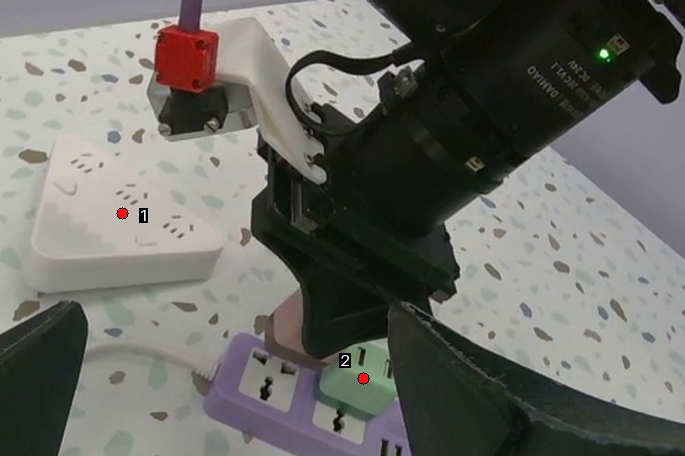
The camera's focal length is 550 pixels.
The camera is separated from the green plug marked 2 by 0.31 metres.
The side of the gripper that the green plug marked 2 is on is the right.
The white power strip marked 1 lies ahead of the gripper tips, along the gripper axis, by 0.18 metres.
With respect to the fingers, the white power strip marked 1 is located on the left.
